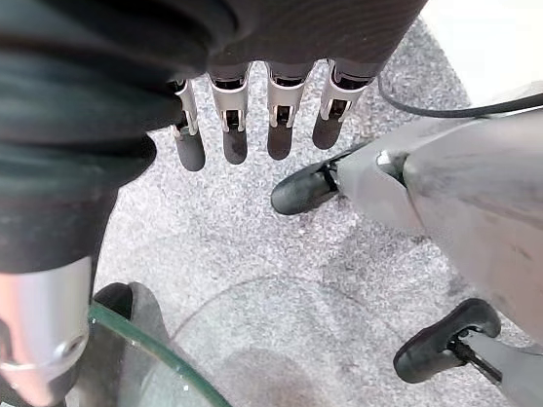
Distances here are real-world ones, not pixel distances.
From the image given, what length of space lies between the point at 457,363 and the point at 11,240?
645mm

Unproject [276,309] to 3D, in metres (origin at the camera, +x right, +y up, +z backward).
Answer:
(0.010, -0.209, -0.595)

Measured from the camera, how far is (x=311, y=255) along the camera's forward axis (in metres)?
0.581

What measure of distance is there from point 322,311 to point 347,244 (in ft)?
0.450

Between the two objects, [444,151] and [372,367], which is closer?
[444,151]

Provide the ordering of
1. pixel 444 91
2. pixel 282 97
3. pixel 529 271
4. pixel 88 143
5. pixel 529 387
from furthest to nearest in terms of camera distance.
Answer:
1. pixel 444 91
2. pixel 529 387
3. pixel 282 97
4. pixel 529 271
5. pixel 88 143

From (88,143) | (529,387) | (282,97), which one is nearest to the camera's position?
(88,143)

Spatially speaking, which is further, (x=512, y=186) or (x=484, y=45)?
(x=484, y=45)

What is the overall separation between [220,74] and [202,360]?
645 mm

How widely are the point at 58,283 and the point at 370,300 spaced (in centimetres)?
59.8

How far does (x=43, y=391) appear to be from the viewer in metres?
0.052

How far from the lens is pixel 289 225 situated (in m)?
0.581

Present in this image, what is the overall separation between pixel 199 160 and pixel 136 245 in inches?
20.74

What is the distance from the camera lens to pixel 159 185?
0.598 metres

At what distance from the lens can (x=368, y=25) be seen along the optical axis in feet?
0.212

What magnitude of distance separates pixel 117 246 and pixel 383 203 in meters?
0.562

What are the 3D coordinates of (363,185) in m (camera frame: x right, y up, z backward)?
(0.074, 0.014, -0.259)

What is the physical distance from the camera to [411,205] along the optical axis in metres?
0.185

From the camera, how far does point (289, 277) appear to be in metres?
0.588

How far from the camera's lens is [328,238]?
577 millimetres

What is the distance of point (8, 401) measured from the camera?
0.694 ft

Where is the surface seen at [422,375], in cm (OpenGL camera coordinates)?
(27.0, -30.9, -55.3)

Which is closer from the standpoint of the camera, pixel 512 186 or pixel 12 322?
pixel 12 322
